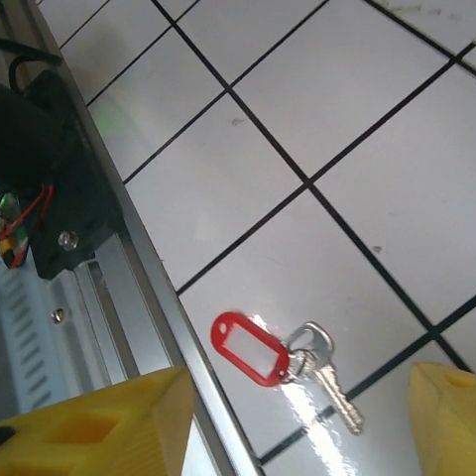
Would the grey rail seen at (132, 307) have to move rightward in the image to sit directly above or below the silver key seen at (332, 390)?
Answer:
yes
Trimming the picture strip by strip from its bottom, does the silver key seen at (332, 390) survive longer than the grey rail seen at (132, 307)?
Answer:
no
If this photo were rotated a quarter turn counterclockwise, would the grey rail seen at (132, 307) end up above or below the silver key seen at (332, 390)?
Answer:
below
